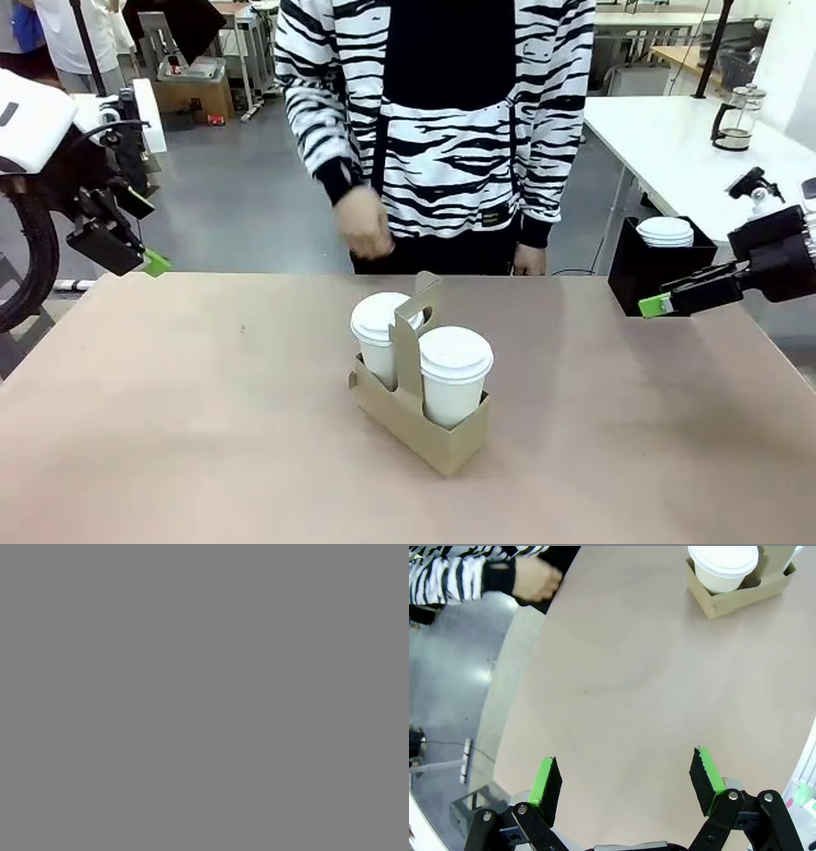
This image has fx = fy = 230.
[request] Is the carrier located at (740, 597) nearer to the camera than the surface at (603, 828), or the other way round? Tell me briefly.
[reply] The carrier located at (740, 597), it seems.
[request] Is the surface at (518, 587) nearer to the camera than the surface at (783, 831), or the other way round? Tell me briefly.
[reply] The surface at (783, 831), it seems.
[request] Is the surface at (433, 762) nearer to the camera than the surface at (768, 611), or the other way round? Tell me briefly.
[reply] The surface at (768, 611), it seems.
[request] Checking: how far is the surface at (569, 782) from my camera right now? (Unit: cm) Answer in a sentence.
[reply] Its depth is about 46.3 centimetres.
